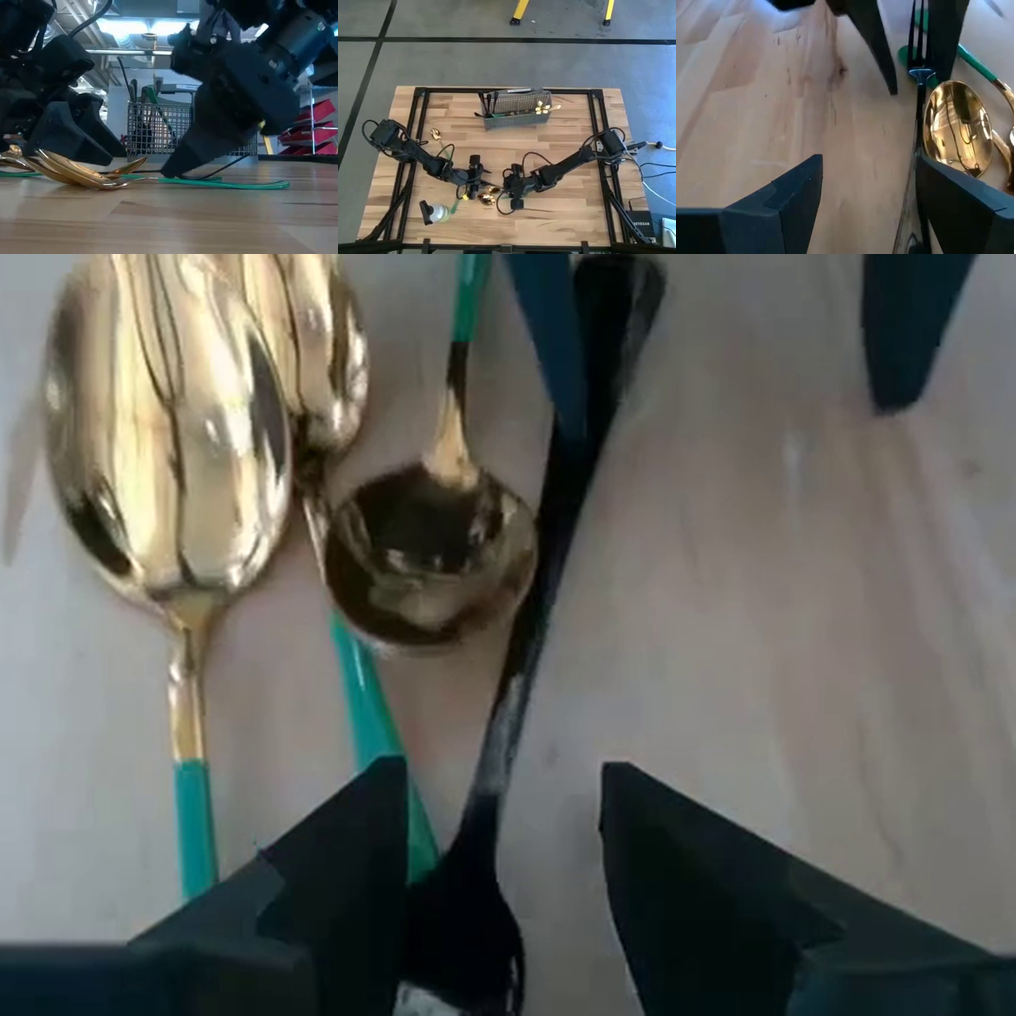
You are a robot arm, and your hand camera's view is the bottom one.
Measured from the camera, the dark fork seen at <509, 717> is 125 mm away.
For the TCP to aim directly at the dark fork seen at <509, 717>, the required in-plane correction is 1 mm to the right and 4 mm up.
